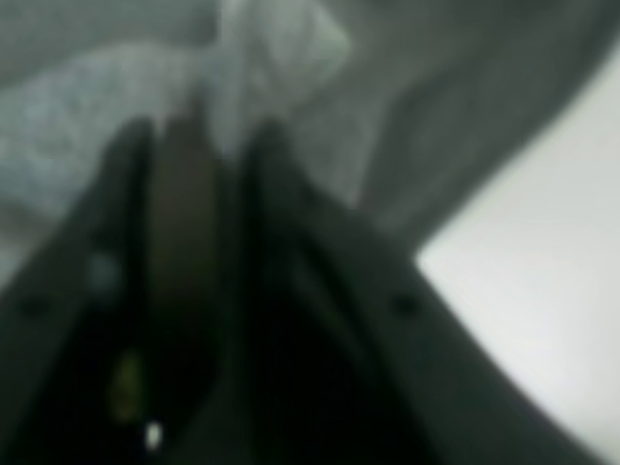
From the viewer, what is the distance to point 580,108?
201mm

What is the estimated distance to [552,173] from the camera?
207 millimetres

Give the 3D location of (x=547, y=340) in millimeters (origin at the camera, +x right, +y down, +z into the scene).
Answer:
(54, 25, 203)

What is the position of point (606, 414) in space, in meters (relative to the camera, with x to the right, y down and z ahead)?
(0.064, 0.040, 0.196)

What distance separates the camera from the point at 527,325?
0.206 meters

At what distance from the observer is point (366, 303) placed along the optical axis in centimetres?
8.4

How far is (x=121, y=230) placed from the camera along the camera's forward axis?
97 mm

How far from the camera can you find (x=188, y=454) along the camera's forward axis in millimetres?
99

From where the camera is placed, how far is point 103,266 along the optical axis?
0.089m

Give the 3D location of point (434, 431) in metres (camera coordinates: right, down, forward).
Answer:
(0.009, 0.015, 0.068)

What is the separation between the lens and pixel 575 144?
20.5 centimetres

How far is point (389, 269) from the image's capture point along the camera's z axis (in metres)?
0.091
